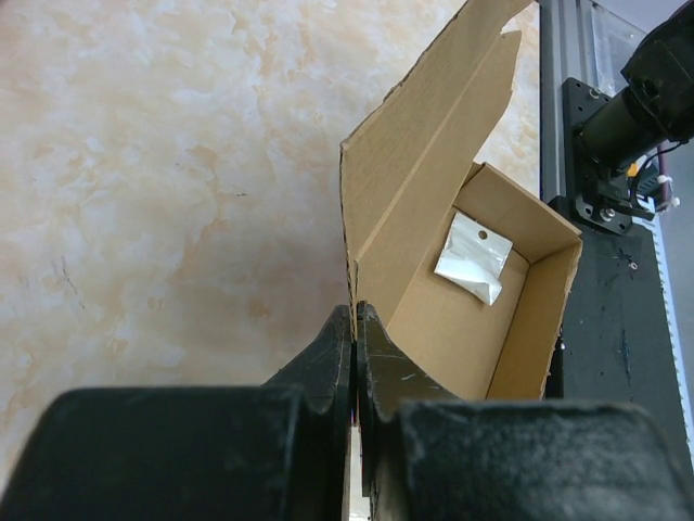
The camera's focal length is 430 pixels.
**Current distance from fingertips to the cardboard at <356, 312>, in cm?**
1.5 cm

